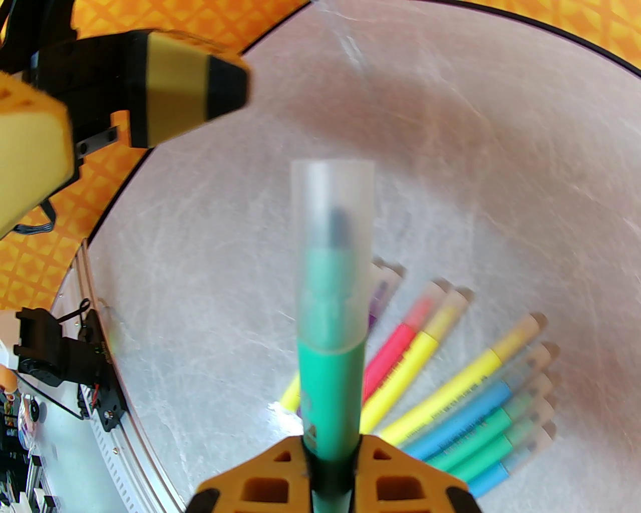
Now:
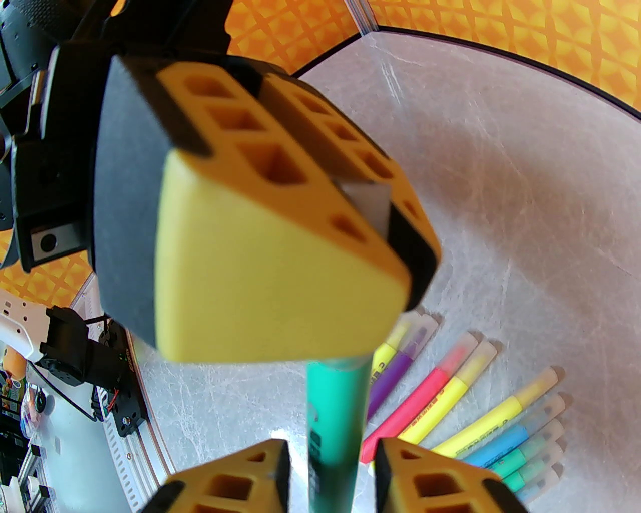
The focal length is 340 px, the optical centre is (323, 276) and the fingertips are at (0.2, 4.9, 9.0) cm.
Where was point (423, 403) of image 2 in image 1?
[390, 363]
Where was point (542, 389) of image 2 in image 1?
[523, 340]
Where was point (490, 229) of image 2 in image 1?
[450, 172]
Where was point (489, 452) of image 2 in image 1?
[468, 413]
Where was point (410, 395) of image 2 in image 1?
[376, 356]
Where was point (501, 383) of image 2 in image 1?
[475, 336]
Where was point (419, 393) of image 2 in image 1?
[385, 353]
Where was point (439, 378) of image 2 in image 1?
[405, 335]
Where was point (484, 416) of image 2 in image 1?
[459, 374]
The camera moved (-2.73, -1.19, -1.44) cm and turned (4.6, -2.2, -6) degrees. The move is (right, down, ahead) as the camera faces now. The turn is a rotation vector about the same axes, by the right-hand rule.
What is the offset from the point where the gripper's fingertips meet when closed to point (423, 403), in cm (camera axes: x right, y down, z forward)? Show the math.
In image 1: (390, 363)
Lens distortion: too large to triangulate
Depth by eye: about 22.8 cm
Right of the camera: about 7.4 cm
Down from the camera: about 9.3 cm
Offset = (right, down, depth) - fingertips = (7.4, 9.3, 22.8) - (0.2, 4.9, 9.0) = (7.2, 4.4, 13.8) cm
Between the fingers? no
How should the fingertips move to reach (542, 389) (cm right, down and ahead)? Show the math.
In image 1: (523, 340)
Lens distortion: small
With the camera's turn undone = (523, 340) rotated by (-4.6, 2.2, 6) degrees = (536, 393)
Parallax in x = 536 - 542 = -6 px, too small to triangulate
Depth by eye: about 19.2 cm
Right of the camera: about 15.8 cm
Down from the camera: about 8.1 cm
Offset = (right, down, depth) - fingertips = (15.8, 8.1, 19.2) - (0.2, 4.9, 9.0) = (15.6, 3.2, 10.2) cm
Between the fingers? no
